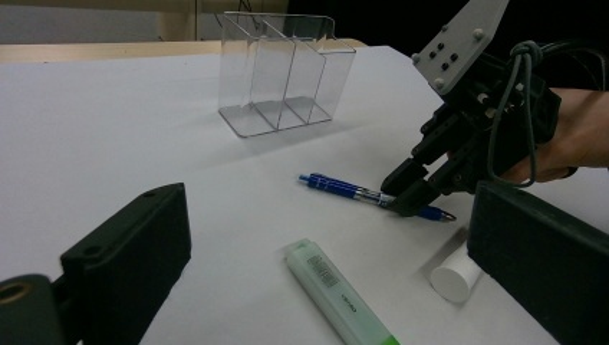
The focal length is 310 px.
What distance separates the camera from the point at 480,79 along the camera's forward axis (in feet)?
0.693

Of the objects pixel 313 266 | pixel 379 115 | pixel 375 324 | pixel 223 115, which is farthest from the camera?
pixel 379 115

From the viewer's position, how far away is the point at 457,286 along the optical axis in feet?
0.706

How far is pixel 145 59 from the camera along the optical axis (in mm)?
390

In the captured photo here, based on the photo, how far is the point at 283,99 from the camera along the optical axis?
309mm

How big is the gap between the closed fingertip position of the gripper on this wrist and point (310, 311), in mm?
115

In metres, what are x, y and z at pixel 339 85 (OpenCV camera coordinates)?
(0.039, -0.097, 0.346)

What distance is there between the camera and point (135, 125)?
0.953 ft

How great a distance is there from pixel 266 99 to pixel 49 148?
0.595 ft

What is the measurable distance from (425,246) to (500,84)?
0.444 feet

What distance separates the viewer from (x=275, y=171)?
28.8cm

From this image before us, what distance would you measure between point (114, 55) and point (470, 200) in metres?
0.482

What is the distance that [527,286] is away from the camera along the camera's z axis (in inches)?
2.86

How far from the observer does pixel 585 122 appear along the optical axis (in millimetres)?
229

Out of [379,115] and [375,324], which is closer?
[375,324]

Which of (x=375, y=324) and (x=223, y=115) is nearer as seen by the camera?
(x=375, y=324)

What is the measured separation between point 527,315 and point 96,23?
2410 millimetres

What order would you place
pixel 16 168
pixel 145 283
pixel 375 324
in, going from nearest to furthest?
pixel 145 283
pixel 375 324
pixel 16 168

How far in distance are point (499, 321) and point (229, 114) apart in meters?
0.291

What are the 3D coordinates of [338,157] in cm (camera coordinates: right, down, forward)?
(3.5, -1.6, 32.8)

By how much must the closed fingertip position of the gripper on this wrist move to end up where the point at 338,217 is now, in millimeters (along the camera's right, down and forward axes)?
(19, 30, 149)

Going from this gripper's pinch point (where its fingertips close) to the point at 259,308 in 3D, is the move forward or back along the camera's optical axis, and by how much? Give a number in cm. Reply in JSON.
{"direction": "forward", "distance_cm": 7.6}

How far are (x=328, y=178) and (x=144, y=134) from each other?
0.567 ft

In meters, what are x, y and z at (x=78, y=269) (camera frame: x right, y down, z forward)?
(-0.040, 0.017, 0.054)

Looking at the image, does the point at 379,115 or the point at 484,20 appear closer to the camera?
the point at 484,20

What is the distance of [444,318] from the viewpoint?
21.3 cm

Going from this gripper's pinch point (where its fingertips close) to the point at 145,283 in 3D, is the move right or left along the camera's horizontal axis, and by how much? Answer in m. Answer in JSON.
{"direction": "left", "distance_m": 0.044}
